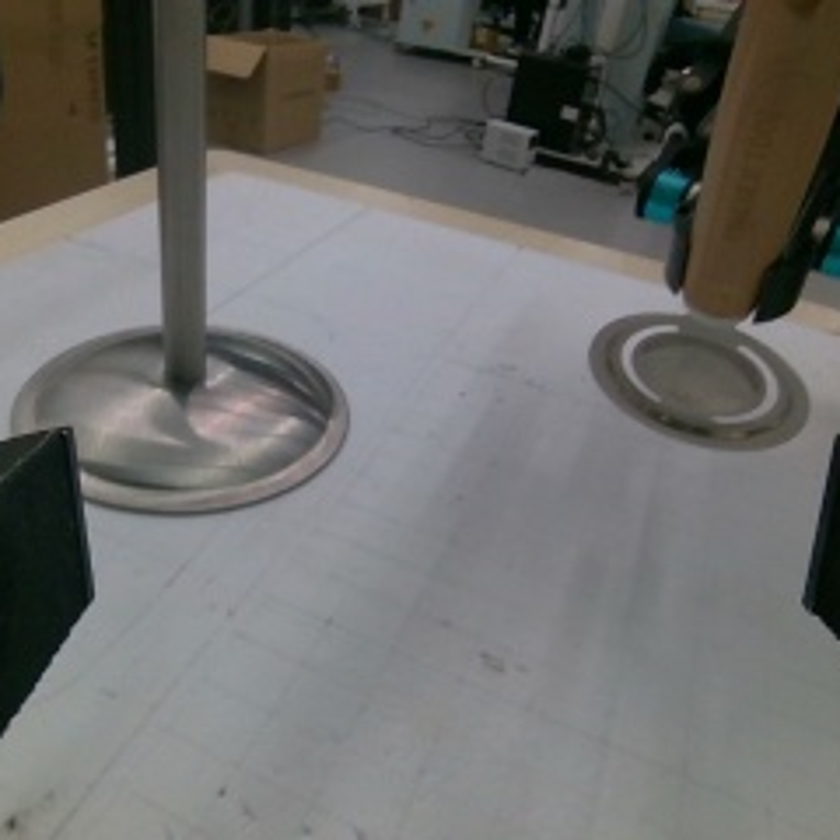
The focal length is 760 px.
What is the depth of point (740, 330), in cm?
48.3
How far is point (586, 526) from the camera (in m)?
0.316
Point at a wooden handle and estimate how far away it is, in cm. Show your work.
Pixel: (796, 50)
Endpoints: (715, 133), (815, 166)
Size in the image = √((815 − 715)² + (166 − 133)²) = 105 px
Physical size ≈ 2.3 cm
Distance from the camera = focal length × physical size ÷ size in the image = 760 × 2.3 ÷ 105 = 16.6 cm
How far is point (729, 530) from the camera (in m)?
0.327
